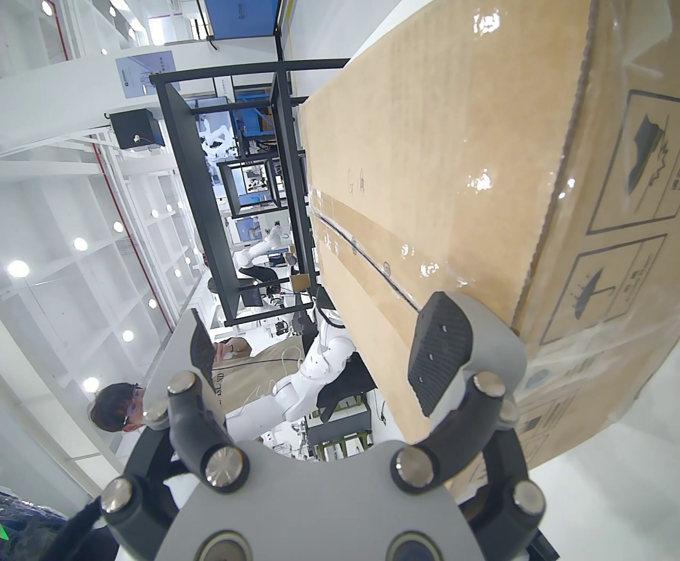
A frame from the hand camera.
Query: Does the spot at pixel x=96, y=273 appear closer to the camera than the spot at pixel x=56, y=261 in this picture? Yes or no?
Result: No.
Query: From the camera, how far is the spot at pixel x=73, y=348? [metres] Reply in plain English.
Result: The spot at pixel x=73, y=348 sits about 2.75 meters away.
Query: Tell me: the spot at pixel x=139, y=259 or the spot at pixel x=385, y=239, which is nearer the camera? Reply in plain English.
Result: The spot at pixel x=385, y=239, it seems.
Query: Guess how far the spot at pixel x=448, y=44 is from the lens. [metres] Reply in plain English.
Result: Close to 0.08 meters.
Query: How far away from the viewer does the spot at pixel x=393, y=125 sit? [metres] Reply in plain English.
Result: It's 0.11 meters away.
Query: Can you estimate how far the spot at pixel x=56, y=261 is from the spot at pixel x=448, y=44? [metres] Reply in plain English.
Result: Best guess: 4.09 meters.
